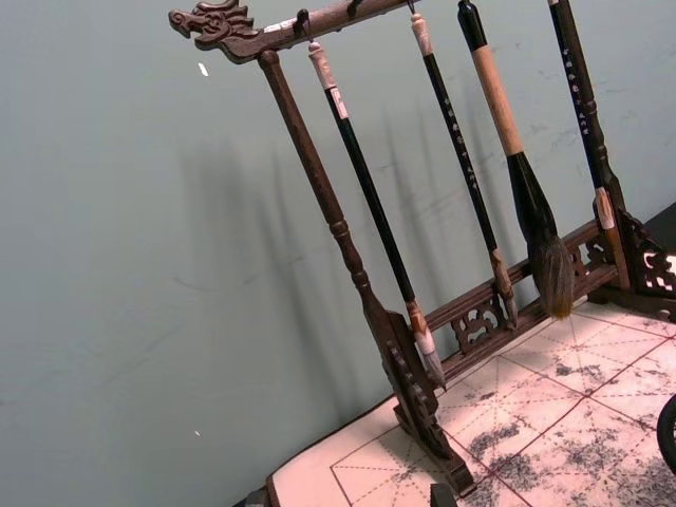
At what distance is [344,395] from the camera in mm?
408

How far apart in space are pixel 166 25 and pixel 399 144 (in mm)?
221

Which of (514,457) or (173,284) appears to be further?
(173,284)

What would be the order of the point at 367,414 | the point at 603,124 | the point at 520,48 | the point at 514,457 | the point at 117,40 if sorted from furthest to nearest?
the point at 603,124 > the point at 520,48 > the point at 367,414 > the point at 117,40 > the point at 514,457

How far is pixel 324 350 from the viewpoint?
399mm

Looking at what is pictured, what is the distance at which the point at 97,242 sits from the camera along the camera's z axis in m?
0.323

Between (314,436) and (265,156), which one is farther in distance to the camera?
(314,436)

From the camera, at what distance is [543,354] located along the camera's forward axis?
35.2cm

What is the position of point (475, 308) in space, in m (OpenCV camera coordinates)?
(0.105, 0.048, 0.320)

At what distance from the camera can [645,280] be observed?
352mm

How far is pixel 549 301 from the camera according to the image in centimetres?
31.9

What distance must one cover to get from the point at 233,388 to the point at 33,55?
303 mm

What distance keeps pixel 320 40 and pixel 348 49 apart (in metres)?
0.026

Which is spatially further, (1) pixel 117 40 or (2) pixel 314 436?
(2) pixel 314 436

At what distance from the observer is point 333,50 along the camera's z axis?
0.368 metres

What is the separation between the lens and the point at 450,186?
425mm

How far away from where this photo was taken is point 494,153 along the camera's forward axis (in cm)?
43.9

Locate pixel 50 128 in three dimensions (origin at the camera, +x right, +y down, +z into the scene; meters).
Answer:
(-0.213, -0.088, 0.303)

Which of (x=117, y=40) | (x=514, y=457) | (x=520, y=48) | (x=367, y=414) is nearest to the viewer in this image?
(x=514, y=457)

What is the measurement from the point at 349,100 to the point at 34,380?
0.346 m

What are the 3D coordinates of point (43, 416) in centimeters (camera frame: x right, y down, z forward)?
(-23.3, 13.4, 32.5)

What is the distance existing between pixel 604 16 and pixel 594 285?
0.318 meters

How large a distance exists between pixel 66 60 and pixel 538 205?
36.4 cm
